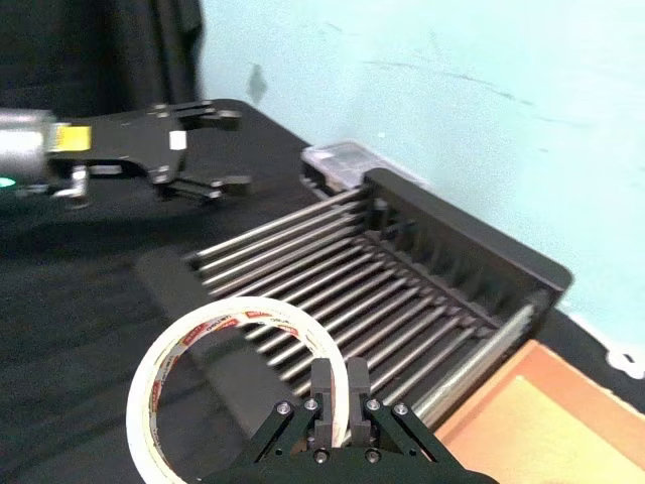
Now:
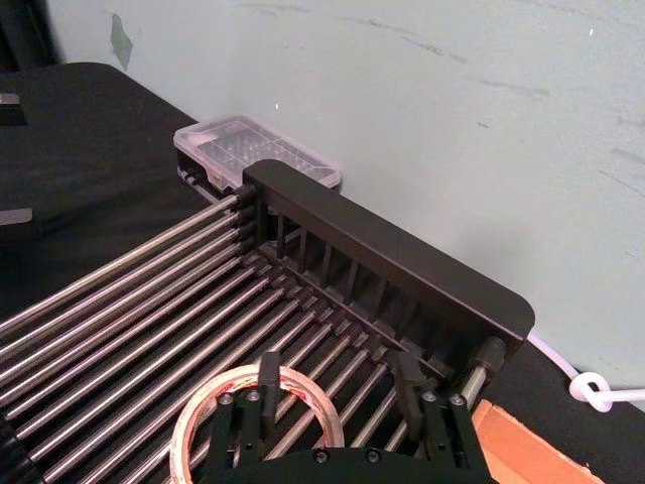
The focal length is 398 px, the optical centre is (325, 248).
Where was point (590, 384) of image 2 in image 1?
[625, 355]
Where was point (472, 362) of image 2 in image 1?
[523, 301]
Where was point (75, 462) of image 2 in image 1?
[249, 339]
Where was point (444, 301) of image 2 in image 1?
[506, 265]
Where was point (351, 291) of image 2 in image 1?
[434, 265]
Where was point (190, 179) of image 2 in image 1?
[312, 184]
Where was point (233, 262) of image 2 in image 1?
[345, 241]
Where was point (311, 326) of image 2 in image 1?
[401, 289]
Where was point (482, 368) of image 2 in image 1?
[531, 305]
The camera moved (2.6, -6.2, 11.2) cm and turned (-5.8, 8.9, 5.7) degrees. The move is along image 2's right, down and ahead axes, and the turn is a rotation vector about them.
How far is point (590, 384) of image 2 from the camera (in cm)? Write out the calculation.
Match in image 1: (625, 355)
Lens distortion: small
Without the rotation = (625, 355) rotated by (5.8, -8.9, -5.7) degrees = (540, 281)
Shift in y = 281 - 384 = -103 px
Pixels from centre = 281 - 248 = 33 px
Depth = (focal length * move down - pixels from centre * move ahead) / shift = (398 * (-6.2) - 33 * 11.2) / (-103) = (-2467.6 - 369.6) / (-103) = -2837.2 / (-103) = 27.5 cm
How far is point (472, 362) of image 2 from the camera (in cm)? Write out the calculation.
Match in image 1: (523, 301)
Lens distortion: small
Without the rotation = (523, 301) rotated by (5.8, -8.9, -5.7) degrees = (452, 243)
Shift in y = 243 - 362 = -119 px
Pixels from centre = 243 - 248 = -5 px
Depth = (focal length * move down - pixels from centre * move ahead) / shift = (398 * (-6.2) - (-5) * 11.2) / (-119) = (-2467.6 - (-56)) / (-119) = -2411.6 / (-119) = 20.3 cm
